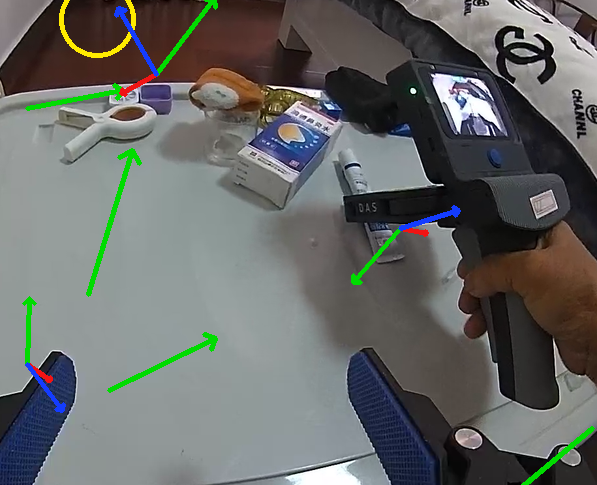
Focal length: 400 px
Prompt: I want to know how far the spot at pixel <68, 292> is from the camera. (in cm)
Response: 22.6 cm

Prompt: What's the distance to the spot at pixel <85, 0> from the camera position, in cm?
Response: 148.0 cm

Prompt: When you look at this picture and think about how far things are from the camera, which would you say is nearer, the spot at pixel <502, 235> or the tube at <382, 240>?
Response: the spot at pixel <502, 235>

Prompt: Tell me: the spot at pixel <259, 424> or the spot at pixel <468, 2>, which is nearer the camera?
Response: the spot at pixel <259, 424>

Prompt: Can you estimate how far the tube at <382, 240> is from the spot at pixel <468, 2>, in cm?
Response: 46.0 cm

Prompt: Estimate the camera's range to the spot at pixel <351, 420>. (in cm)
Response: 22.6 cm

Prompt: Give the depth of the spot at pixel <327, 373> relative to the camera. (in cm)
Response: 24.3 cm

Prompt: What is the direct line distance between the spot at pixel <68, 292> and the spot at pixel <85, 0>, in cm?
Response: 193.2 cm

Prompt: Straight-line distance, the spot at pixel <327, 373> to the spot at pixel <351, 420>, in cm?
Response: 3.4 cm

